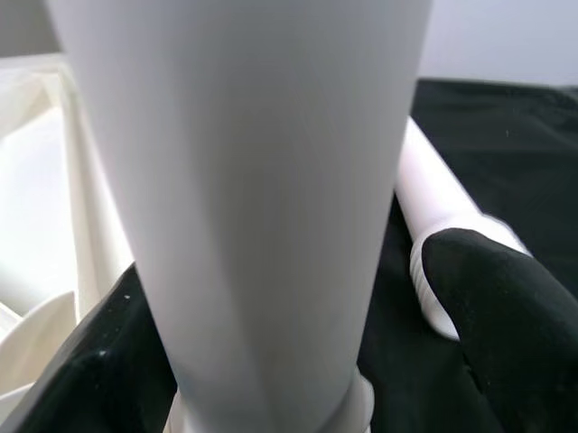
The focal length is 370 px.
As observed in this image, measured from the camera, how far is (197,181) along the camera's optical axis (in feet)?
0.169

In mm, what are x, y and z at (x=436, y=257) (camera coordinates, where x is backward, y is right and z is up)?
(-92, 38, -12)

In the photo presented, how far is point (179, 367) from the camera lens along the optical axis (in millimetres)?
66

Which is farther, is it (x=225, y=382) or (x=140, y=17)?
(x=225, y=382)

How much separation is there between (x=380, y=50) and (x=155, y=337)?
0.058 metres

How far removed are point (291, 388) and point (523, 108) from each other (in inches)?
15.87

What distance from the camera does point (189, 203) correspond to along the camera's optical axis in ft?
0.175

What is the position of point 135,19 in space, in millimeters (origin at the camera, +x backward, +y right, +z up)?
(-41, -17, 22)

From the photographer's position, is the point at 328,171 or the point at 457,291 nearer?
the point at 328,171

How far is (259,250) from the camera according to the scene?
0.056 metres

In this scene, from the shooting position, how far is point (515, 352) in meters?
0.062

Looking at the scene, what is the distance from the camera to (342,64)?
44 mm

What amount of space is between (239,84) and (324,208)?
0.069 ft

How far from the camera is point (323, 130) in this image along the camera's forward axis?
0.155 feet

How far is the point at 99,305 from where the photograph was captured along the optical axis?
69 millimetres

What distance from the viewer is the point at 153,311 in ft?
0.204

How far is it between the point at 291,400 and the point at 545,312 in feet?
0.152

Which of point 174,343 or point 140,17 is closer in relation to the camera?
point 140,17

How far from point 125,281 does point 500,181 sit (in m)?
0.259

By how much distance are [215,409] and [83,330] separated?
28 millimetres

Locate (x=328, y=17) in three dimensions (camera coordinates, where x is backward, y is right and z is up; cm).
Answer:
(-4.0, 0.4, 2.2)
